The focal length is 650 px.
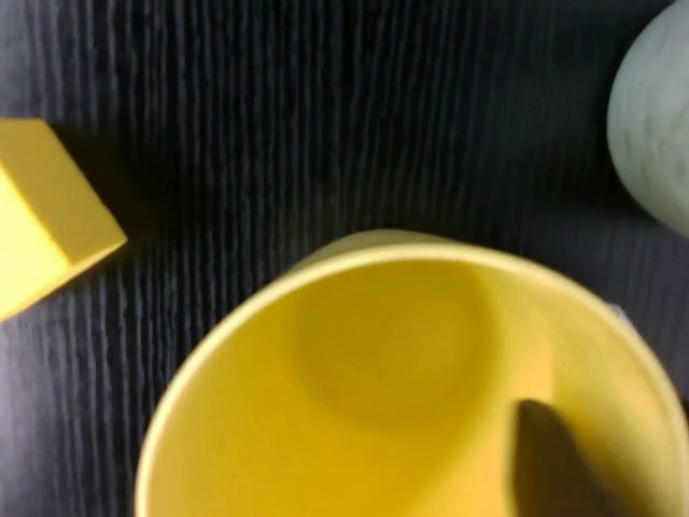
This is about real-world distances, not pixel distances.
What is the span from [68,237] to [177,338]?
4.1 centimetres

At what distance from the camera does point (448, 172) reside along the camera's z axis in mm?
160

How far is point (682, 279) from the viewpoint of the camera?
6.46 inches

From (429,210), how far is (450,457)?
60 mm

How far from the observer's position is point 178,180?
161 mm

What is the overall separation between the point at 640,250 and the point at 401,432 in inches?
2.96

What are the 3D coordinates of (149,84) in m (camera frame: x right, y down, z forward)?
(-0.044, -0.043, 0.156)

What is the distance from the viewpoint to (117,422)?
0.175m

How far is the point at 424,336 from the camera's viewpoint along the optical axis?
168 mm

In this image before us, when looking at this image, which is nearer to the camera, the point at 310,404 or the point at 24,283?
the point at 24,283

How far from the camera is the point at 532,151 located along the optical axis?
0.520ft

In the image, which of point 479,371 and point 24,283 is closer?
point 24,283

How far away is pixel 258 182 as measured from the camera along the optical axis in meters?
0.161

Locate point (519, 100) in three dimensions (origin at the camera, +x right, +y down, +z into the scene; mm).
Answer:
(44, -39, 156)

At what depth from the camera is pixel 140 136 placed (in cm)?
15.9

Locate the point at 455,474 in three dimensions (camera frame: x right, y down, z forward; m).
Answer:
(0.028, 0.049, 0.153)

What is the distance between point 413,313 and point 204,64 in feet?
0.261

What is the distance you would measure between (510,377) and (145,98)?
11.0cm

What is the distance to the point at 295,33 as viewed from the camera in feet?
0.502

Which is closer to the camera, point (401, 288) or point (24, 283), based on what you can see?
point (24, 283)

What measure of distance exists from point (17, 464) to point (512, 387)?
0.132m
